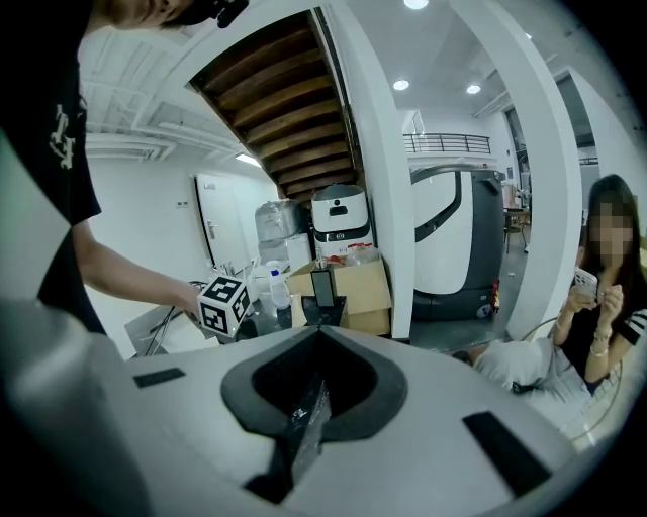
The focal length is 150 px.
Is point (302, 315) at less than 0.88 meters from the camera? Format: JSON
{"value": true}
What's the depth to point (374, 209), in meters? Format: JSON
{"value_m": 1.465}
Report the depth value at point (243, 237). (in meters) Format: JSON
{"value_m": 3.204}
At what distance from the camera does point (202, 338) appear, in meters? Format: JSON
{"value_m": 0.392}
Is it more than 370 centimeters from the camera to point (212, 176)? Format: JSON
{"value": false}
